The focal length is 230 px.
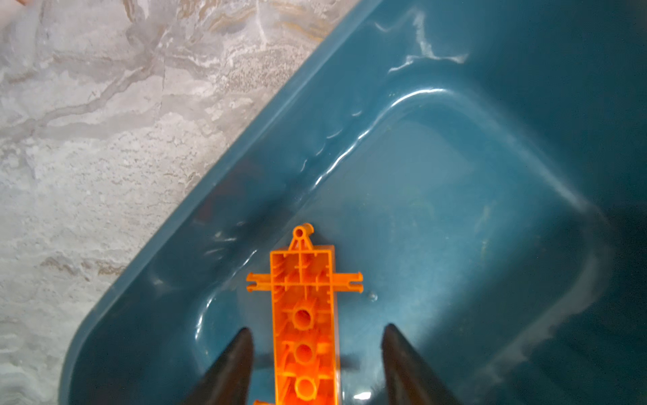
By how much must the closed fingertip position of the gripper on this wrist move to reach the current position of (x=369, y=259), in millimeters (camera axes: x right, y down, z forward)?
(31, -24, 35)

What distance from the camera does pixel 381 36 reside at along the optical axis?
0.267 feet

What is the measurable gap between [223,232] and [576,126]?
159 mm

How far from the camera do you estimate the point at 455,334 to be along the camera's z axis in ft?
0.395

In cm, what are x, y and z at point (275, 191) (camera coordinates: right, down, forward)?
(-2.1, -0.8, 11.5)

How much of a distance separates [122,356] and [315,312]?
8.9cm

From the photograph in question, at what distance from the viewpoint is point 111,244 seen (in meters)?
0.164

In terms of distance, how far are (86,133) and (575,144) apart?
11.66 inches

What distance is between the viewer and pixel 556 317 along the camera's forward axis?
111 millimetres

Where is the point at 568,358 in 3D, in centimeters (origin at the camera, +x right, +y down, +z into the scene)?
(11.2, 6.2, 10.1)

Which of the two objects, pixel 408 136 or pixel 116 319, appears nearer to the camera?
pixel 116 319

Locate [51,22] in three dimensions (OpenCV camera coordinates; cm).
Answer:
(-20.6, -13.6, 17.6)

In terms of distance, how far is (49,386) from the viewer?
0.568 feet

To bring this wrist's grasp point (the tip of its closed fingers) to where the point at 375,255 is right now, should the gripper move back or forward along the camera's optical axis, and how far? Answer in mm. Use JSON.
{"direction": "forward", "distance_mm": 35}

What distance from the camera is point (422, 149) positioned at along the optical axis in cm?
12.4

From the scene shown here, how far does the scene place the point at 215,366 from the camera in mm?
73

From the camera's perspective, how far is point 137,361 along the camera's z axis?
110 millimetres

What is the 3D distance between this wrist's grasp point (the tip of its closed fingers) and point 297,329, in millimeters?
26

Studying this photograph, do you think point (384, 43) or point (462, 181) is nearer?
point (384, 43)

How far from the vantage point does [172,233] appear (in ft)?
0.265

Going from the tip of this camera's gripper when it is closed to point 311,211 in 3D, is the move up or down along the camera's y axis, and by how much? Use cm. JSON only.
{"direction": "up", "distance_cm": 5.0}

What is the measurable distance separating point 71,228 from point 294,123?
0.659ft

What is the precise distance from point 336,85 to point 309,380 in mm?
129

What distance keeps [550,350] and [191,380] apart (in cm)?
18.8
